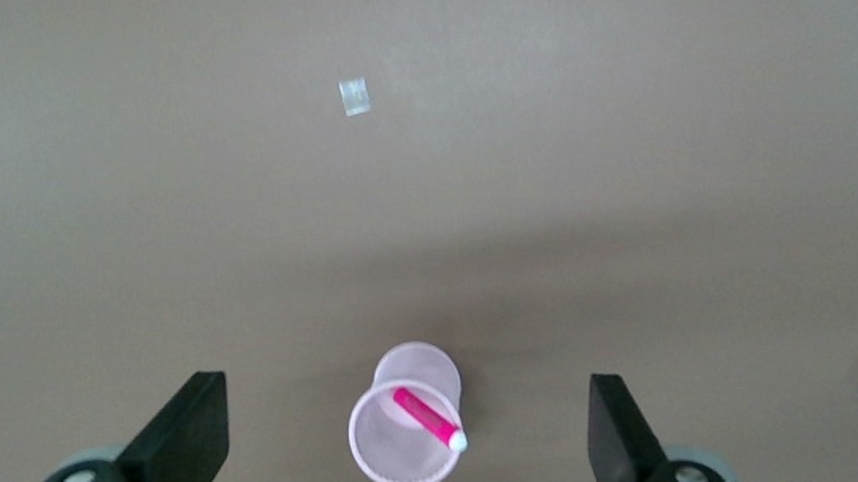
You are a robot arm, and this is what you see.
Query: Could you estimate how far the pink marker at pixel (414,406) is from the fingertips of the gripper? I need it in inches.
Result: That's about 14.7 inches.
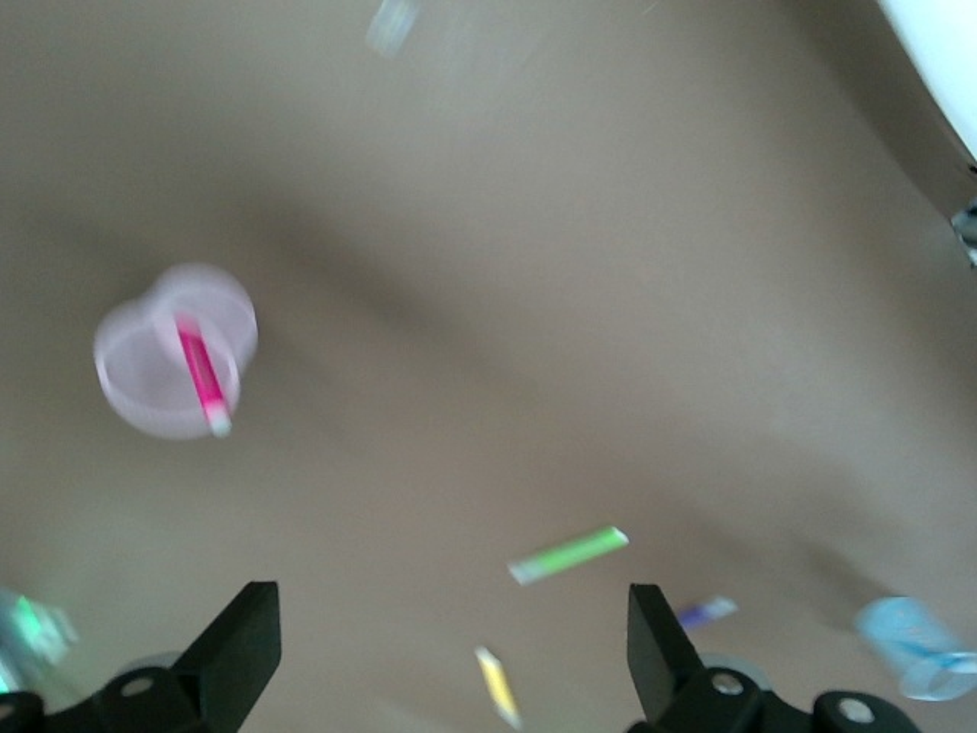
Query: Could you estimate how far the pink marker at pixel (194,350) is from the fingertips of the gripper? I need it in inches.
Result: That's about 13.9 inches.
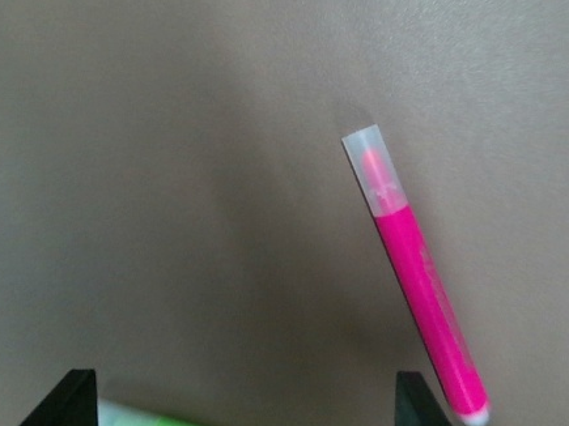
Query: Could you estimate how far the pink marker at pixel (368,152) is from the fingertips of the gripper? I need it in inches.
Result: That's about 3.9 inches.
